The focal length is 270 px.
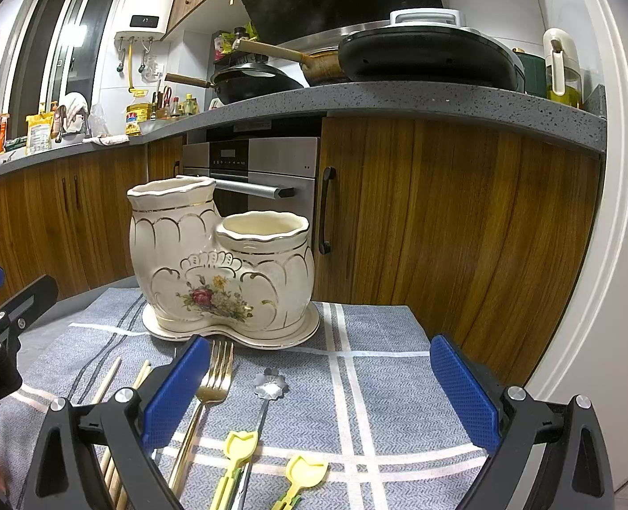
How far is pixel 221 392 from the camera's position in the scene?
0.197 metres

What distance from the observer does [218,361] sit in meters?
0.226

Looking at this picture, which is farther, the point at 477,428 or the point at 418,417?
the point at 418,417

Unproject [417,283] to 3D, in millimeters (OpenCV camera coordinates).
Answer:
(158, 43, 397)

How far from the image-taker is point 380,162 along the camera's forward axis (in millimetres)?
388

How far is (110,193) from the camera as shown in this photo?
993mm

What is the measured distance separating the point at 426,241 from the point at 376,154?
150 mm

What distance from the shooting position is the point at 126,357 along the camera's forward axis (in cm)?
21.2

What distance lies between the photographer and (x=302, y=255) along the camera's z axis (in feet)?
0.740

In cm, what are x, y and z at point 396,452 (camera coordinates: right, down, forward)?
(5.8, 14.0, 15.1)

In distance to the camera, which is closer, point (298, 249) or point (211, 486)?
point (211, 486)

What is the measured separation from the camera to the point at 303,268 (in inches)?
8.95

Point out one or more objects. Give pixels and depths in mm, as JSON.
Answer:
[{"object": "gold fork", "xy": [208, 397], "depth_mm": 189}, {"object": "cream ceramic holder", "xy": [221, 264], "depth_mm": 211}, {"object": "grey cloth", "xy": [379, 397], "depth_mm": 201}, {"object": "silver spoon", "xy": [270, 386], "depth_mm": 207}]

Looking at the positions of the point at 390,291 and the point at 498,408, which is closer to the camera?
the point at 498,408

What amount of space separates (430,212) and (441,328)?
0.594ft

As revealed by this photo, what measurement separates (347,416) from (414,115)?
1.194 feet

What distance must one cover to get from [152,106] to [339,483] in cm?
183.5

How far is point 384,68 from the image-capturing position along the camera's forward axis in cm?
30.8
